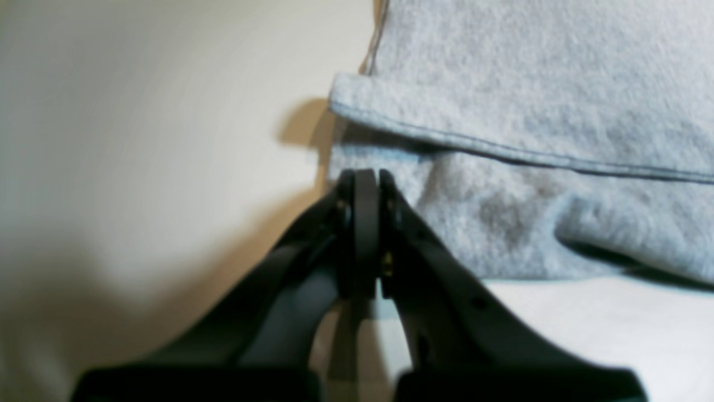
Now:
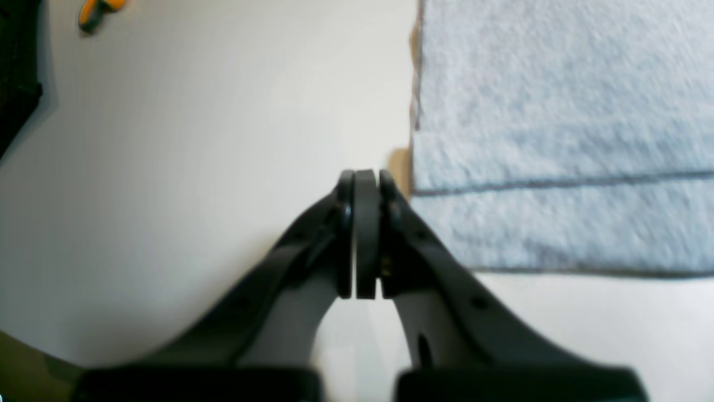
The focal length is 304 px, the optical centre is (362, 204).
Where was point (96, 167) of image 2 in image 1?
out of view
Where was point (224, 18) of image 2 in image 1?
[27, 53]
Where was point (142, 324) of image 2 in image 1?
out of view
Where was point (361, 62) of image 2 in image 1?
[203, 228]
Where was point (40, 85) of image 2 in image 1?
out of view
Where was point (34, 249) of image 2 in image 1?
out of view
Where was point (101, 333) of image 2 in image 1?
out of view
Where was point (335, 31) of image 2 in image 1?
[182, 146]
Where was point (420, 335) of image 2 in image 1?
on the gripper
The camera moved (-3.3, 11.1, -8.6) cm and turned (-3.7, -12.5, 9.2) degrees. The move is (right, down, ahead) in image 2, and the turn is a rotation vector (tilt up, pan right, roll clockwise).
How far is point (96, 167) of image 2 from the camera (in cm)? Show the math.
In image 1: out of view, so can't triangulate
Depth by eye ~ 28.6 cm
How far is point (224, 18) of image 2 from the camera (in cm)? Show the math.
In image 1: (27, 53)
Lens distortion: too large to triangulate
Depth by eye ~ 29.5 cm
